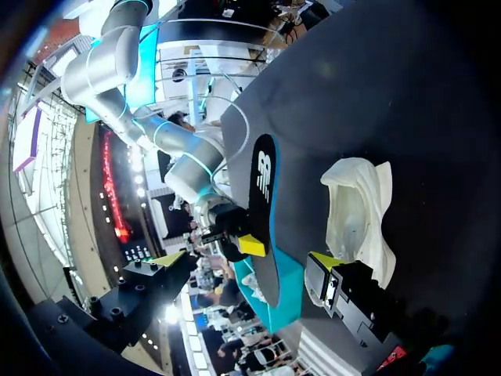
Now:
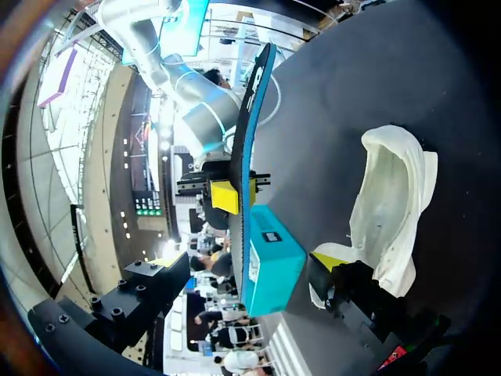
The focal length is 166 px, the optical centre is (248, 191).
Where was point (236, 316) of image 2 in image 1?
[257, 339]
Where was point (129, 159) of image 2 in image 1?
[109, 212]
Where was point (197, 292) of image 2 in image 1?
[211, 327]
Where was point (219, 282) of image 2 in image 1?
[230, 312]
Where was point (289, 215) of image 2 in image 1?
[278, 237]
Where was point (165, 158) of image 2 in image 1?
[144, 205]
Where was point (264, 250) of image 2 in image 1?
hidden
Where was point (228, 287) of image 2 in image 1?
[240, 314]
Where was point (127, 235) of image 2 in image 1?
hidden
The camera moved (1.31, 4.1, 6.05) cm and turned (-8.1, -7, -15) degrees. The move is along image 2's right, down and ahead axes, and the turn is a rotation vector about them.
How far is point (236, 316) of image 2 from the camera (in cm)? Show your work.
Match in image 1: (257, 339)
Lens distortion: too large to triangulate
Depth by eye ≈ 340.9 cm
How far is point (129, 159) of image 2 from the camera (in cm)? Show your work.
Match in image 1: (109, 212)
Lens distortion: too large to triangulate
Depth by eye ≈ 530.0 cm
